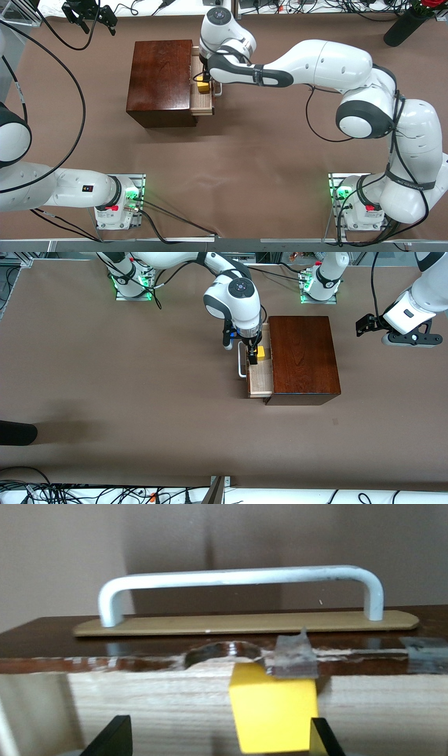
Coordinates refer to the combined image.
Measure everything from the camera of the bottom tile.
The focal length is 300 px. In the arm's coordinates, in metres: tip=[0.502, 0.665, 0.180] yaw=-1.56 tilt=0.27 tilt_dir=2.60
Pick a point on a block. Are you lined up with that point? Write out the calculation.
Block: pixel (272, 707)
Going straight down, the gripper lands at: (230, 699)
Gap right in the image ≈ 0.025 m
Gap up in the image ≈ -0.004 m
Image right, in the arm's axes = (cos(yaw), sin(yaw)) = (cos(-1.56), sin(-1.56)) = (0.011, -1.000)
Image up, in the arm's axes = (-sin(yaw), cos(yaw)) = (1.000, 0.011)
Move = gap right · image right + gap up · image up = 0.025 · (0.011, -1.000) + (-0.004) · (1.000, 0.011) = (-0.004, -0.025) m
Target = tip + move = (0.502, 0.665) + (-0.004, -0.025) = (0.498, 0.640) m
Length of the move = √((-0.004)² + (-0.025)²) = 0.025 m
Lined up (within 0.02 m)? 0.025 ≥ 0.02, so no
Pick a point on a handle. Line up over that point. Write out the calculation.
Handle: pixel (242, 576)
Going straight down, the gripper lands at: (230, 699)
Gap right in the image ≈ 0.006 m
Gap up in the image ≈ 0.074 m
Image right, in the arm's axes = (cos(yaw), sin(yaw)) = (cos(-1.56), sin(-1.56)) = (0.011, -1.000)
Image up, in the arm's axes = (-sin(yaw), cos(yaw)) = (1.000, 0.011)
Move = gap right · image right + gap up · image up = 0.006 · (0.011, -1.000) + 0.074 · (1.000, 0.011) = (0.074, -0.005) m
Target = tip + move = (0.502, 0.665) + (0.074, -0.005) = (0.576, 0.660) m
Length of the move = √(0.074² + (-0.005)²) = 0.074 m
Already lined up (within 0.02 m)? 0.074 ≥ 0.02, so no
